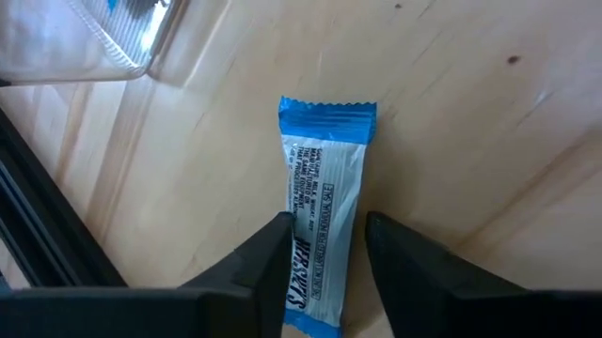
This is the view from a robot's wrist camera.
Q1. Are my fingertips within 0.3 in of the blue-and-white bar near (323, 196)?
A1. No.

